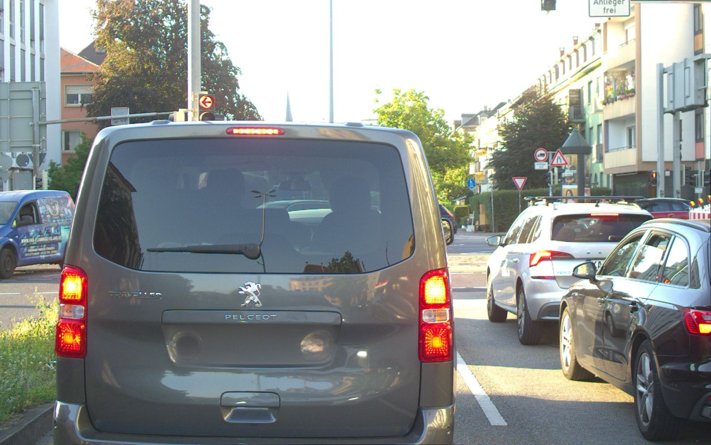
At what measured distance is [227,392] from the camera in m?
5.49

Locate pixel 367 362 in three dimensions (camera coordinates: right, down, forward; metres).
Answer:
(0.06, 0.62, 5.51)

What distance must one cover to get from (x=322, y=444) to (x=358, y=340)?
476 millimetres

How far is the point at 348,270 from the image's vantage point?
5527mm

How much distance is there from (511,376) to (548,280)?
6.56ft

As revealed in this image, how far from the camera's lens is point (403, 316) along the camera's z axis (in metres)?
5.53

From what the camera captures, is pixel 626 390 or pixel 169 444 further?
pixel 626 390

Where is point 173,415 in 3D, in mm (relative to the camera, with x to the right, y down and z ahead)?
(-784, 852, 5526)

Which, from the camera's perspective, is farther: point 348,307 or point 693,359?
point 693,359

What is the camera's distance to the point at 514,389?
1062cm

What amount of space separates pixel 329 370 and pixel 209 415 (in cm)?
58

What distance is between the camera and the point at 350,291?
548cm

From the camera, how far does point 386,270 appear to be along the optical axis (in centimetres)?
548

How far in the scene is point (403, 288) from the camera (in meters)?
5.50

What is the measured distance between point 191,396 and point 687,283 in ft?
12.9

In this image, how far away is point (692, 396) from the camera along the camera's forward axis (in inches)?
292

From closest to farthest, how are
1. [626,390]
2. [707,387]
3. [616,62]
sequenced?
[707,387], [626,390], [616,62]

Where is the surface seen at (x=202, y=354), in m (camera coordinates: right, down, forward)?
(-0.66, 0.60, 5.56)

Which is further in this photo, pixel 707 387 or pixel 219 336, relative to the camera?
pixel 707 387

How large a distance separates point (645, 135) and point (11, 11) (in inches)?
1477

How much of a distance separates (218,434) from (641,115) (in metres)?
67.3

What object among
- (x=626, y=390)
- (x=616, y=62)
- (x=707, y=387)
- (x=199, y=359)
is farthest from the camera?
(x=616, y=62)

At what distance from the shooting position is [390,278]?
220 inches
